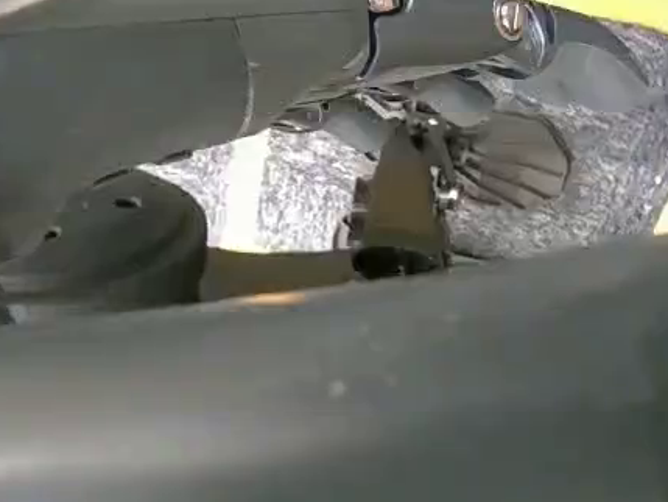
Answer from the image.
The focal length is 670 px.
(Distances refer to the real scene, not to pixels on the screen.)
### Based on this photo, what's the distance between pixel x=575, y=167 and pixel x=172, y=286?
0.496 meters

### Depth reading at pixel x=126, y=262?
0.230 meters

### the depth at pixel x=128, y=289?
0.228 meters

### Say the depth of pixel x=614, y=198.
0.621 meters

